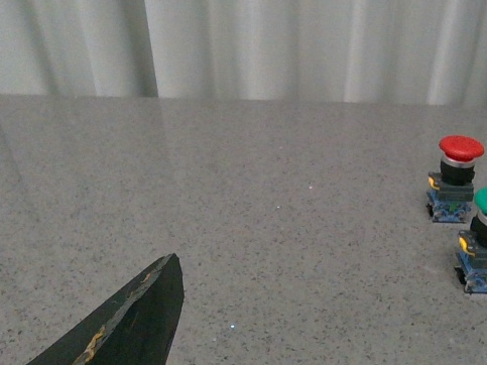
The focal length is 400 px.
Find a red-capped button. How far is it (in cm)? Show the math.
Pixel: (461, 148)
Edge pixels: (441, 148), (483, 148)
Span in the image = 483 - 441 = 42 px
Actual span: about 3.6 cm
Distance = focal length * actual span / span in the image = 400 * 3.6 / 42 = 34.3 cm
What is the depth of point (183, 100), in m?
0.69
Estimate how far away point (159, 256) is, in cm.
33.2
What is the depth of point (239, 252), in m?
0.34
